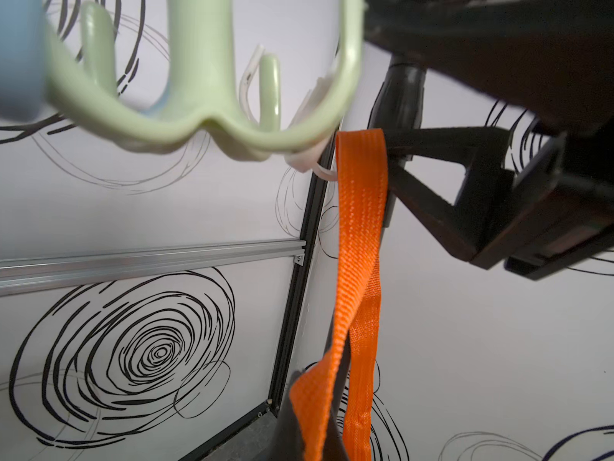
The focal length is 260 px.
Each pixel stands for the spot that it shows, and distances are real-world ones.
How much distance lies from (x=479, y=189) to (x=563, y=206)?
0.054 meters

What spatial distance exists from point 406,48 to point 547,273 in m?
0.102

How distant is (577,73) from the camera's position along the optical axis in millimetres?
51

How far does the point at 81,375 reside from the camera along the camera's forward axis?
1.205ft

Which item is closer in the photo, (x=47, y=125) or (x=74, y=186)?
(x=47, y=125)

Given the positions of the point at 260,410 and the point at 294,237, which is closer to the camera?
the point at 294,237

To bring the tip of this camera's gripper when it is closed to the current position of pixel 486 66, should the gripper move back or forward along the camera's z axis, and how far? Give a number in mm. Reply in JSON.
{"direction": "back", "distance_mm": 31}

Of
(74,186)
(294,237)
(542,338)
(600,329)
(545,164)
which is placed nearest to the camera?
(545,164)

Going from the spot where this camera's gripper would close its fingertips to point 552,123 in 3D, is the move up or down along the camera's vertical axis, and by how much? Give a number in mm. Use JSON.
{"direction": "up", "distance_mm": 75}

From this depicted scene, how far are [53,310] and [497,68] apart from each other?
1.540 ft

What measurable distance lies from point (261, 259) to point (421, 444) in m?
0.449

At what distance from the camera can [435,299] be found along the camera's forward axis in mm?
463

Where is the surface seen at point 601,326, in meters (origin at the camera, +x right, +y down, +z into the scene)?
(0.384, 0.117, 0.333)

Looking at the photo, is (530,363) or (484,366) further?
(484,366)

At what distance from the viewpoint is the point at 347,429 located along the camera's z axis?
154 mm

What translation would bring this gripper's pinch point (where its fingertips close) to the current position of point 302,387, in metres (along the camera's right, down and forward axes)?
(-0.002, -0.006, -0.014)

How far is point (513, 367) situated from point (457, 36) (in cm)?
49.1

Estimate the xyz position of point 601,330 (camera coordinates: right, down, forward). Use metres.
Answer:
(0.384, 0.121, 0.332)

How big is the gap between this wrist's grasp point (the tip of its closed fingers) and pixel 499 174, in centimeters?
12.7

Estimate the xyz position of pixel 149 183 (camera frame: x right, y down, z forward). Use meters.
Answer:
(-0.221, -0.061, 0.361)

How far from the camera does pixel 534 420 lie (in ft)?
1.224

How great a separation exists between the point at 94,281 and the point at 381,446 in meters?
0.593

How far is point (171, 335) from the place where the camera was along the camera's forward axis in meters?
0.454

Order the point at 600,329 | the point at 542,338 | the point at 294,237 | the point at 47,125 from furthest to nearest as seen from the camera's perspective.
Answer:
the point at 294,237 → the point at 542,338 → the point at 600,329 → the point at 47,125

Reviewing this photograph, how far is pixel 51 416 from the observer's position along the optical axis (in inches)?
13.89

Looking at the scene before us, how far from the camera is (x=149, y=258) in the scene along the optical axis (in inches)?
14.02

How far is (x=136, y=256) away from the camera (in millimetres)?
343
